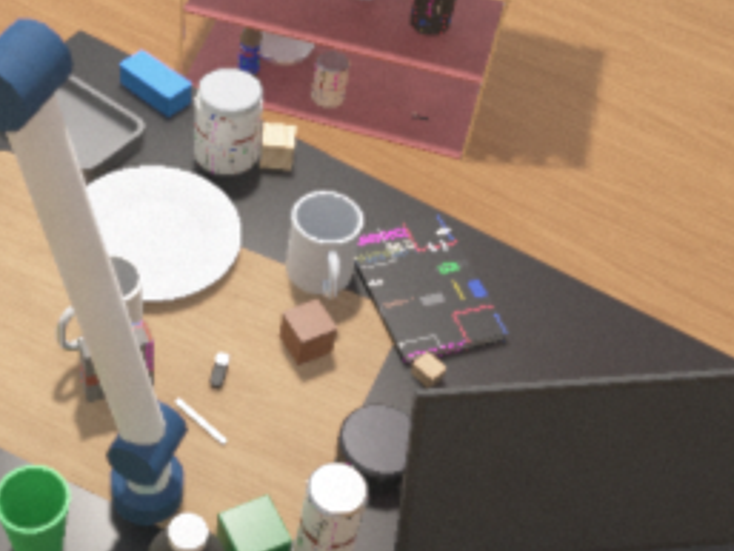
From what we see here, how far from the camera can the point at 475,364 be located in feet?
4.197

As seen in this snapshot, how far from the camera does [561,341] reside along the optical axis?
1.317 metres

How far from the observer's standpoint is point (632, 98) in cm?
280.0

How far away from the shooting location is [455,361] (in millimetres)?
1278

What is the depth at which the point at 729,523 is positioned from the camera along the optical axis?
115.3cm

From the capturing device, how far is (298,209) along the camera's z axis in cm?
128.1

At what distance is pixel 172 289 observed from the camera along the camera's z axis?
126.4 centimetres

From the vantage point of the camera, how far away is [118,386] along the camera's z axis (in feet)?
3.146
